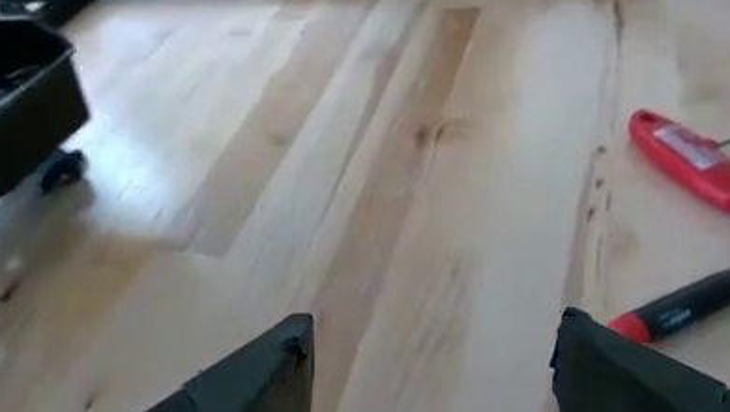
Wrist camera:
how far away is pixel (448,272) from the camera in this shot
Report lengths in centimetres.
Maybe 27.5 cm.
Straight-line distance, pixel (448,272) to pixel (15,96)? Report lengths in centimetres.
Roughly 22.3 cm.
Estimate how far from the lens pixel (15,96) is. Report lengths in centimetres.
29.8 cm, roughly.
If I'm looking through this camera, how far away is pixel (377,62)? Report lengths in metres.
That's 0.428 m.
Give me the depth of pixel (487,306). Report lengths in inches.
Somewhere near 10.1 in.
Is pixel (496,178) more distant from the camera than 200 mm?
yep
